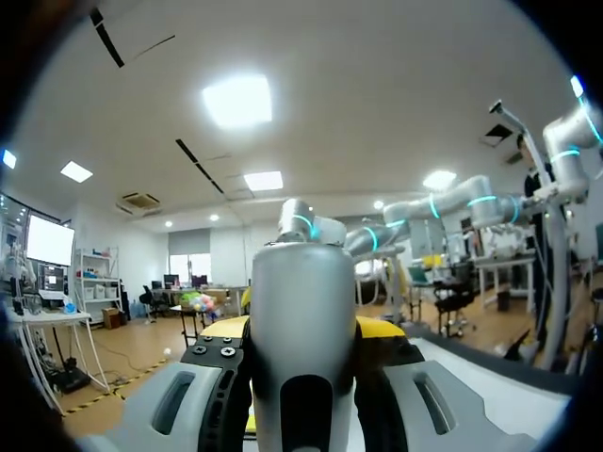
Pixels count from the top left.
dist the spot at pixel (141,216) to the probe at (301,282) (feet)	17.4
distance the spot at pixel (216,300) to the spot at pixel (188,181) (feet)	6.5
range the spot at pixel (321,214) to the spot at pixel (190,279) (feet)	12.8
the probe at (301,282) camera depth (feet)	0.3
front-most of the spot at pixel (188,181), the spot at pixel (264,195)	spot at pixel (188,181)
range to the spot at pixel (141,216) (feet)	11.8
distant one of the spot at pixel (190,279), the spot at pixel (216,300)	spot at pixel (190,279)
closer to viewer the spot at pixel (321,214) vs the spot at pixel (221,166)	spot at pixel (221,166)
